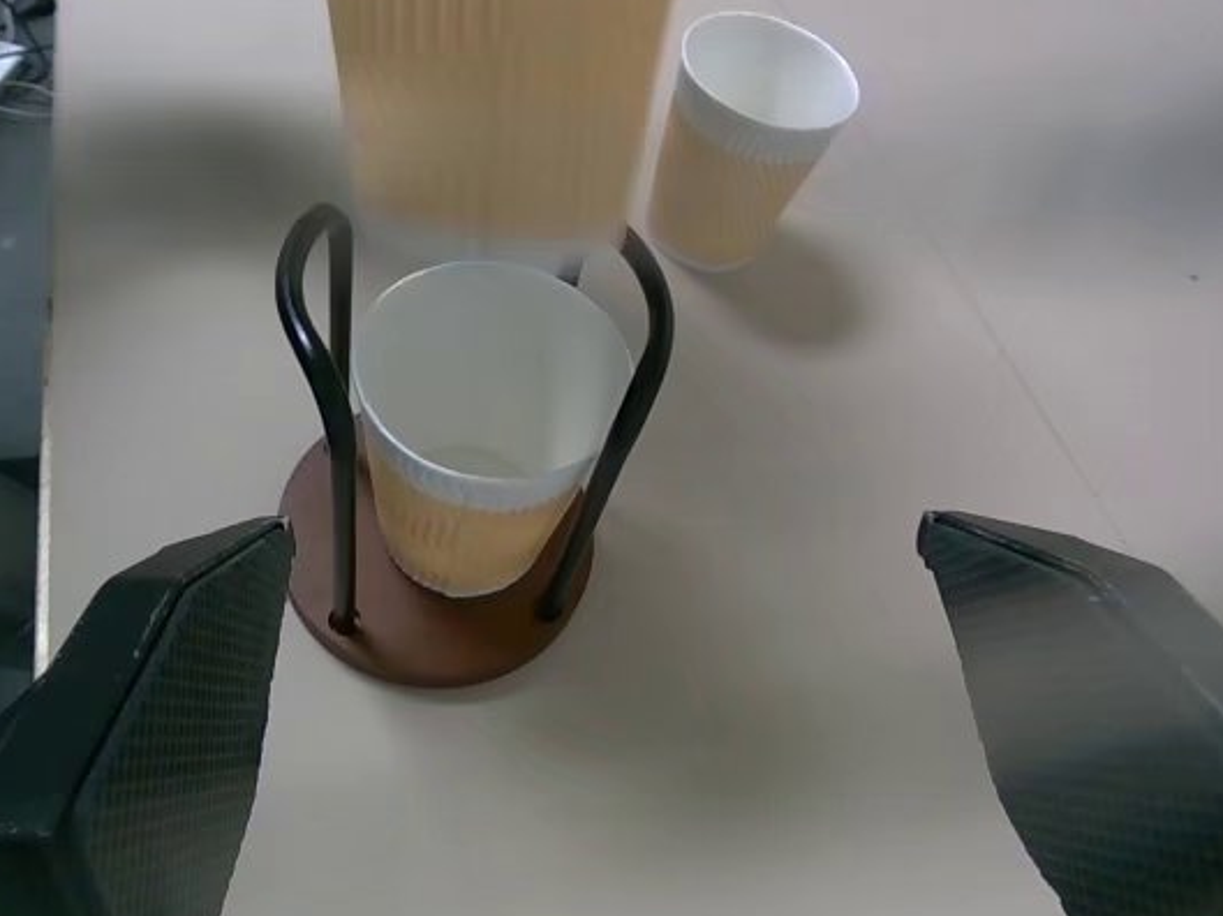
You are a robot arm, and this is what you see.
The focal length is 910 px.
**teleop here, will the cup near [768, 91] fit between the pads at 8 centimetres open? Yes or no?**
Yes

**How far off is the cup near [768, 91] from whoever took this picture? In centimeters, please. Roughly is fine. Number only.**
38

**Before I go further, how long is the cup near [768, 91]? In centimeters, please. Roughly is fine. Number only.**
10

